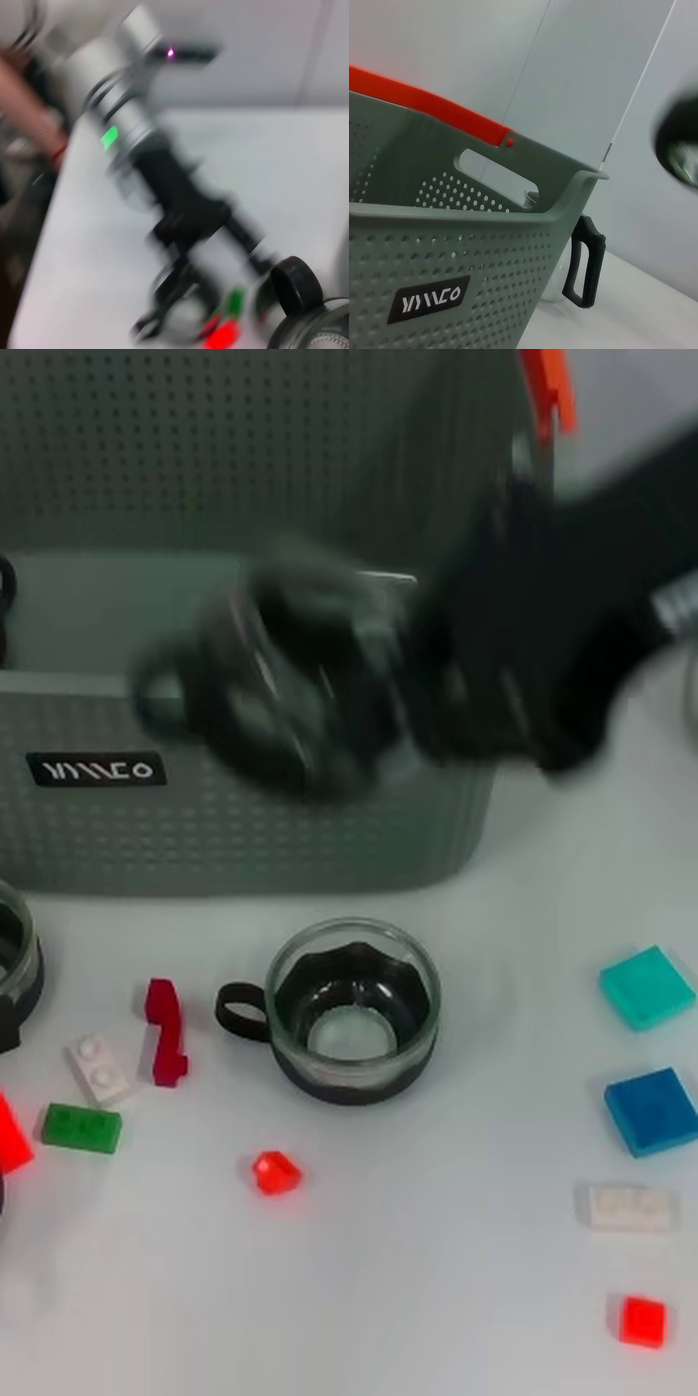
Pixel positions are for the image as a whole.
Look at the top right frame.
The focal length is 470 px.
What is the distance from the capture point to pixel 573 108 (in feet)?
2.720

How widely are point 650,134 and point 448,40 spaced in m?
0.550

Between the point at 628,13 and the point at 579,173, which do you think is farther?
the point at 628,13

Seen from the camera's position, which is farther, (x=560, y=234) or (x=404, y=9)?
(x=404, y=9)

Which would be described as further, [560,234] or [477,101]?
[477,101]

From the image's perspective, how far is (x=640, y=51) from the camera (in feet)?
3.060

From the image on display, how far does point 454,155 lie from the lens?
20.00 inches

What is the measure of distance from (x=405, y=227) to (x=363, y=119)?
0.920 ft

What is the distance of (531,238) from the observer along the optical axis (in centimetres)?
33.6

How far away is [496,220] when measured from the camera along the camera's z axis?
274mm

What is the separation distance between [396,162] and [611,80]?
1.673 feet

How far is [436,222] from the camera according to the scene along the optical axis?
242mm

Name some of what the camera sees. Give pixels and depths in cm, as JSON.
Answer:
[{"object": "storage bin", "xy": [404, 247], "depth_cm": 23.7}]

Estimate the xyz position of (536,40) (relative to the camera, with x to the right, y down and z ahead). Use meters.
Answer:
(0.018, -0.187, 0.670)

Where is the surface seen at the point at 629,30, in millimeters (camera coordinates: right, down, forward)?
(187, -255, 866)

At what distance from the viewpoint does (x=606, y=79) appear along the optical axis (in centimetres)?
87.6

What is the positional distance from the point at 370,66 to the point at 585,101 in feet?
1.494

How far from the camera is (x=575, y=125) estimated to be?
2.821 ft
